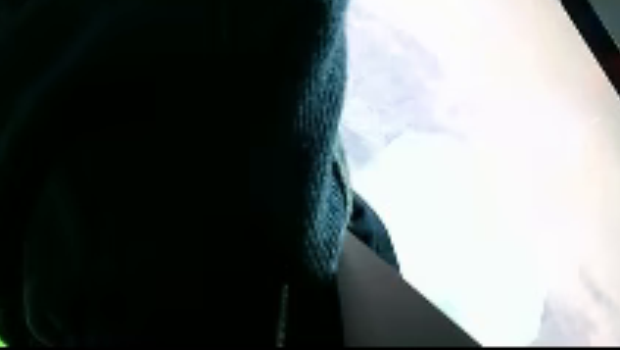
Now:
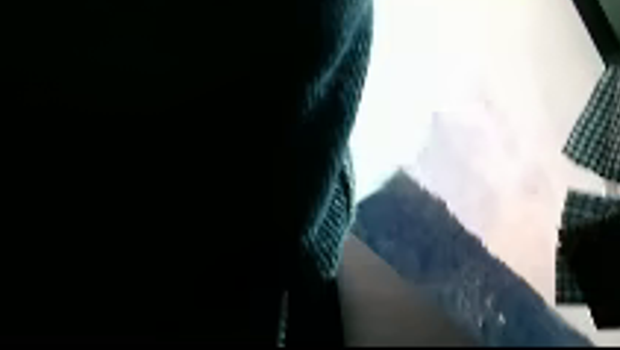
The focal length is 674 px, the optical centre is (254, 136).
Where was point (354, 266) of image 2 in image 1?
on the gripper
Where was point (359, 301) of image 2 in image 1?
on the gripper
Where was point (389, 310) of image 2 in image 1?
on the gripper
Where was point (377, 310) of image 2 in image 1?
on the gripper
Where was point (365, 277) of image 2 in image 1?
on the gripper
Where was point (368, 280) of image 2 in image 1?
on the gripper
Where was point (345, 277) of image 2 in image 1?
on the gripper
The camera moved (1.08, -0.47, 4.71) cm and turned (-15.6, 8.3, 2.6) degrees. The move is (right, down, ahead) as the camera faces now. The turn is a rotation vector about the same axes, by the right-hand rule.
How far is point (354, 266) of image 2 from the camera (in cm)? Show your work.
Same point in image 1: it moves with the camera, so can't triangulate
Depth by eye ≈ 13.3 cm
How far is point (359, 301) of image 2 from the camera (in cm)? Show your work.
Same point in image 1: it moves with the camera, so can't triangulate
Depth by eye ≈ 11.9 cm
